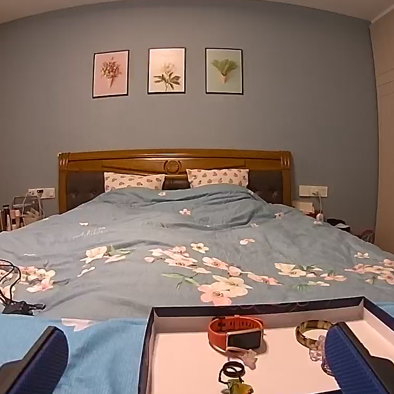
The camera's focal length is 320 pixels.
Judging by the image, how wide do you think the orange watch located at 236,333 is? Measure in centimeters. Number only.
6.3
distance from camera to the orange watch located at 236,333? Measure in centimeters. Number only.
33.7
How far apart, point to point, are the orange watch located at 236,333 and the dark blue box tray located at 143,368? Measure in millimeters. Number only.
114
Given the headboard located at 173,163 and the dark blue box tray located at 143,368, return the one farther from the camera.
headboard
